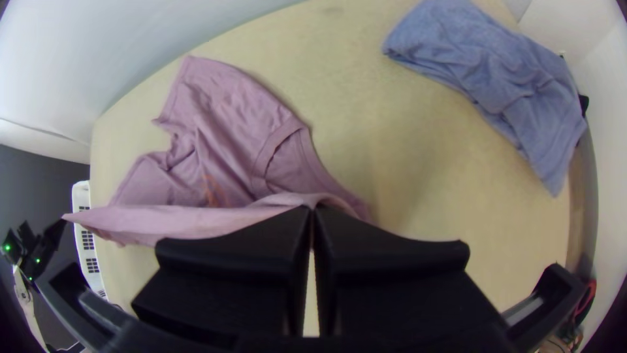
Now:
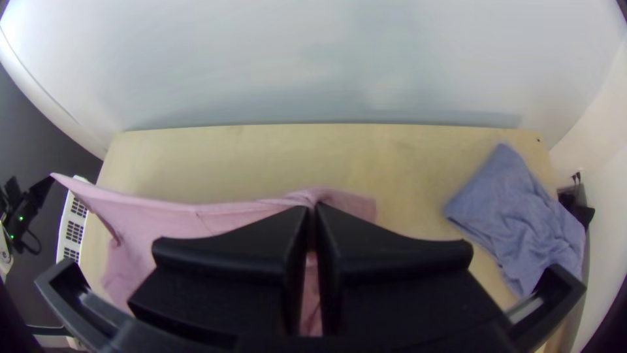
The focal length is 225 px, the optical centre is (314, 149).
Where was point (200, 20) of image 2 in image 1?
out of view
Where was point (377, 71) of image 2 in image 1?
out of view
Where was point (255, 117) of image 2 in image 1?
[202, 42]
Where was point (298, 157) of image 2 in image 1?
[238, 52]
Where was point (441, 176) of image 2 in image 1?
[376, 25]
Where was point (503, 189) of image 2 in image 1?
[443, 16]
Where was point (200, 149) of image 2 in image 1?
[160, 87]
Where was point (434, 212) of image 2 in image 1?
[376, 56]
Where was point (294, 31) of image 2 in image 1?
out of view
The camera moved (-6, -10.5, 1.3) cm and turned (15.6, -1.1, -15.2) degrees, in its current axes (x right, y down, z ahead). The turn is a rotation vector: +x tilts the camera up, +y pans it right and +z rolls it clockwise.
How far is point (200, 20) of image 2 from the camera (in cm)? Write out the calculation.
In image 1: out of view, so can't triangulate
Depth ~ 26.0 cm
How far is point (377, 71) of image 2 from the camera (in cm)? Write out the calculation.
In image 1: out of view, so can't triangulate
Depth ~ 32.3 cm
